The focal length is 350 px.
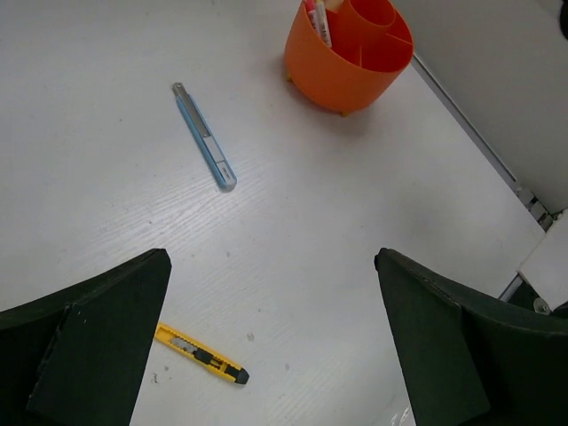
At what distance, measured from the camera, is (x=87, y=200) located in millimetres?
325

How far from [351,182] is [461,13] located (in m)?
0.36

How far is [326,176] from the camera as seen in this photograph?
43.0 cm

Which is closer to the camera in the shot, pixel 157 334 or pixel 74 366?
pixel 74 366

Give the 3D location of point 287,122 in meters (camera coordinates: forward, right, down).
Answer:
(0.439, 0.001, -0.121)

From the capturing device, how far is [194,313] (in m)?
0.32

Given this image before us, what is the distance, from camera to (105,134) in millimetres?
353

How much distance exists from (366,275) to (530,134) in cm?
39.9

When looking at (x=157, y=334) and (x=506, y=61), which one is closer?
(x=157, y=334)

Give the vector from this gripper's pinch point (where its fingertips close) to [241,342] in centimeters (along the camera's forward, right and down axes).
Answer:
(17.7, -3.6, 10.1)

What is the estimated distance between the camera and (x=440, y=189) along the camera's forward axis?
1.612 feet

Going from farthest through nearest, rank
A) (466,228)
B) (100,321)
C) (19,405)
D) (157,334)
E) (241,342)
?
(466,228)
(241,342)
(157,334)
(100,321)
(19,405)

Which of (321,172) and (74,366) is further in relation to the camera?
(321,172)

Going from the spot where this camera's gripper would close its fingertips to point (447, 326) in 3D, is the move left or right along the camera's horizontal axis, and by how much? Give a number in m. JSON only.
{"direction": "right", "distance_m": 0.047}

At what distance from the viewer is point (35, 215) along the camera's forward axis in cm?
30.5

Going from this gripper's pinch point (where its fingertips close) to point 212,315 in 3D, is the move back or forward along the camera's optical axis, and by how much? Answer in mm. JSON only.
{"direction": "forward", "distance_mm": 177}

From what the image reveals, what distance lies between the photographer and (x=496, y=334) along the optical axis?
67 mm

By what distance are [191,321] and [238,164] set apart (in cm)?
17.6

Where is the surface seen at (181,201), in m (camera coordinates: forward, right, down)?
(0.356, -0.108, -0.017)

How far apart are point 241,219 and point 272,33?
288mm

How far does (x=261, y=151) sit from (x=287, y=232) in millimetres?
102

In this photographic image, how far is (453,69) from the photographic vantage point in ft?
1.95

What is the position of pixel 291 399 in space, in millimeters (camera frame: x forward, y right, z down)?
(323, 5, 170)

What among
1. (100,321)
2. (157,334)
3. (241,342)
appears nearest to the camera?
(100,321)

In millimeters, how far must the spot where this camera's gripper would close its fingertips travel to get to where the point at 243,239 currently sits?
218

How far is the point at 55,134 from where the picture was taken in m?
0.34

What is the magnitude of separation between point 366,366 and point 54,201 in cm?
34.5
